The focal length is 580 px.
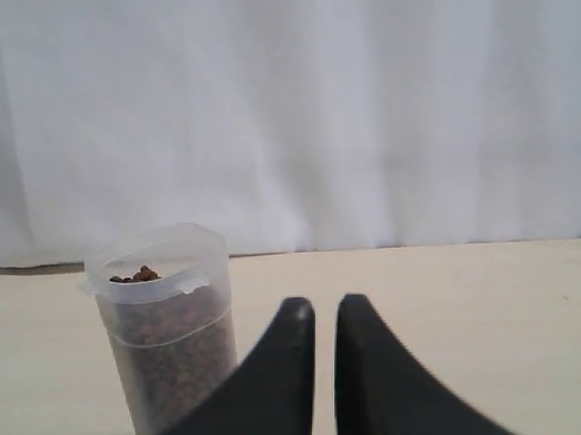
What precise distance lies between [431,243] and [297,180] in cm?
19.4

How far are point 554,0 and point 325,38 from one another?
0.250m

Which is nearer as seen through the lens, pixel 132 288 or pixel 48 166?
pixel 132 288

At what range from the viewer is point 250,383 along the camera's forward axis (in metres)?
0.082

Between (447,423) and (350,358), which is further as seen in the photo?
(350,358)

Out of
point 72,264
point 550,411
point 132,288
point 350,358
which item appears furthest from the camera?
point 72,264

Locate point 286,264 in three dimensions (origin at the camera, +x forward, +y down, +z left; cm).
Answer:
(73.4, 6.0, 0.5)

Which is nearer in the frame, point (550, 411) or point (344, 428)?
point (344, 428)

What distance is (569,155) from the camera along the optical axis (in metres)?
0.699

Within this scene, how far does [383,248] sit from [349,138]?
15.6cm

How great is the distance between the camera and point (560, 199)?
0.723 m

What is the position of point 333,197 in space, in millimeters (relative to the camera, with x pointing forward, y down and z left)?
(731, -25, -54)

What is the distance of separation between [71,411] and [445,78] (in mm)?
510

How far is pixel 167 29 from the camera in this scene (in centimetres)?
65.0

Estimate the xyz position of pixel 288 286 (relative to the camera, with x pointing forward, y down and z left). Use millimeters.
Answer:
(680, 80, 2)

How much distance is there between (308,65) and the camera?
0.664m

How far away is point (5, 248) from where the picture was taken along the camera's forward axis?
770 mm

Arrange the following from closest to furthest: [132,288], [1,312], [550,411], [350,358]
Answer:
[350,358]
[132,288]
[550,411]
[1,312]

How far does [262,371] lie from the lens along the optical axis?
0.085 meters

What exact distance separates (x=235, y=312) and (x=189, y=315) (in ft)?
0.926

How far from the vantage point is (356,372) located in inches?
3.48

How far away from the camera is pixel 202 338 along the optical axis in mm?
370

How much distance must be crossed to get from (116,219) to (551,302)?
0.516 metres
